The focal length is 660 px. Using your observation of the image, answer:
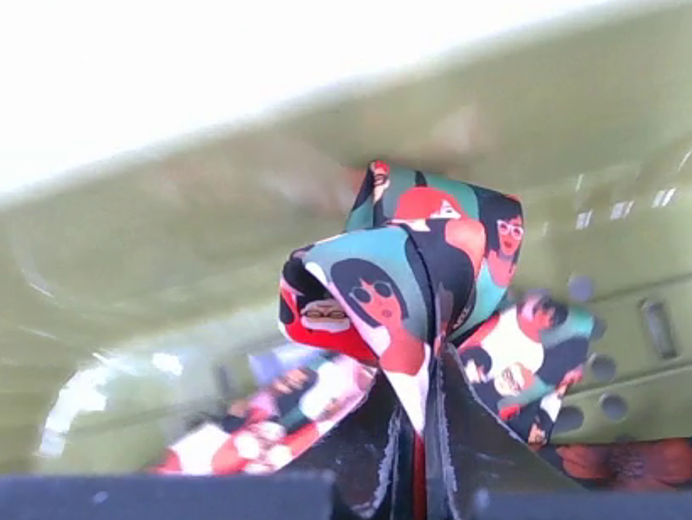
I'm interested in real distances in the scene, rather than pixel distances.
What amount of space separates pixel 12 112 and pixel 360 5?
184 millimetres

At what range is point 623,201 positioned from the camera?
0.247 meters

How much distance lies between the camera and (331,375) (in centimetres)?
26.2

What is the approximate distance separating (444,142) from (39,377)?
206mm

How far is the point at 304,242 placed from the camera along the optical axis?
0.226 metres

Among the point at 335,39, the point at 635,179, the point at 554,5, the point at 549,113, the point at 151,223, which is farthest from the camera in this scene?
the point at 335,39

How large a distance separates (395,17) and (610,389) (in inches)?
7.42

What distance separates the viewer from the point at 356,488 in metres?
0.074

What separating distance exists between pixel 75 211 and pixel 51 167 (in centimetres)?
1.9

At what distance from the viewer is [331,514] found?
0.125ft

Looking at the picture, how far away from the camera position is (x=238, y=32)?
1.075 ft

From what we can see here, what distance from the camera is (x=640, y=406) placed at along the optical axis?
9.54 inches

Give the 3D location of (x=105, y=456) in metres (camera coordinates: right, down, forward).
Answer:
(-0.103, 0.085, 0.296)

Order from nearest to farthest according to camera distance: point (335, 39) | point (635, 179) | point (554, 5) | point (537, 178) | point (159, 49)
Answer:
point (554, 5) → point (537, 178) → point (635, 179) → point (335, 39) → point (159, 49)

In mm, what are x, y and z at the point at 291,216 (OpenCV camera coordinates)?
(-16, -13, 201)

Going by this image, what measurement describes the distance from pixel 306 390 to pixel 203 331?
56 millimetres

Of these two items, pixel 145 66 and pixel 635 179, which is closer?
pixel 635 179

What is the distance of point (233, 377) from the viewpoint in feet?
0.933

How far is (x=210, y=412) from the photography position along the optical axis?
28.4 cm

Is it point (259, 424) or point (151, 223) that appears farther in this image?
point (259, 424)

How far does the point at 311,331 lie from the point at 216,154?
0.152 ft

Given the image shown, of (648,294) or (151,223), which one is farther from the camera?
(648,294)

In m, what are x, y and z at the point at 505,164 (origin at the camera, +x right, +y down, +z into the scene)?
(0.047, -0.028, 0.190)
